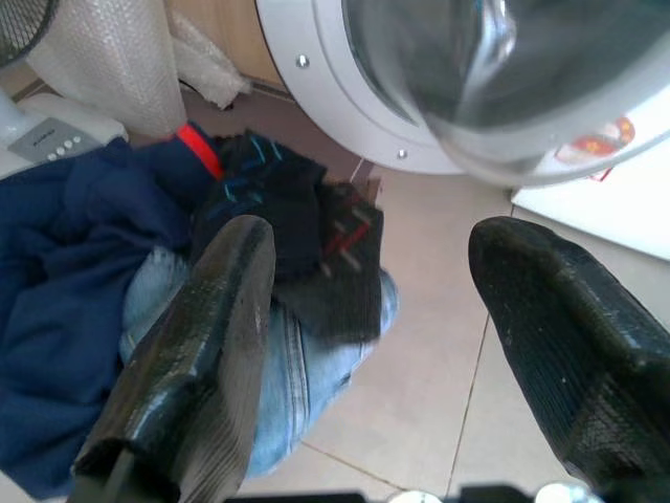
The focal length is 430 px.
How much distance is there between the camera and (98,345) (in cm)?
27.1

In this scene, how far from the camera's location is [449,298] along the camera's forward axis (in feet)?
2.223

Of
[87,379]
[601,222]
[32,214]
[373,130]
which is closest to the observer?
[87,379]

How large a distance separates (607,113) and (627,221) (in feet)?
1.436

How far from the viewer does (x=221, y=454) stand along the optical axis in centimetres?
6.4

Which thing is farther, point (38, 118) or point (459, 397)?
point (38, 118)

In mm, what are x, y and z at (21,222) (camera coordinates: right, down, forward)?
(-245, -17, 330)

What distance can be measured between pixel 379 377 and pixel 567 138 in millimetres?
403

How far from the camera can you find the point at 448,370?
0.612m

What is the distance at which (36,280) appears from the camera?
0.324 m

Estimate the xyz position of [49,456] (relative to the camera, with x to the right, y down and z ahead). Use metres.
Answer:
(-0.171, 0.125, 0.253)

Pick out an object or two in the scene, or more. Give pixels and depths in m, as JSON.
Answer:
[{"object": "black patterned garment", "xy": [305, 241], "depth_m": 0.260}]

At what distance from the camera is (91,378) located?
0.269m

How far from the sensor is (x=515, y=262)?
0.266 ft

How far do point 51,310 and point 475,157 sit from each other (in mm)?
314

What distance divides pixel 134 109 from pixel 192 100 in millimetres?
137

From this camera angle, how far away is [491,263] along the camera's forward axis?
0.093m

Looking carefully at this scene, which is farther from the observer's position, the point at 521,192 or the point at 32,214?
the point at 521,192
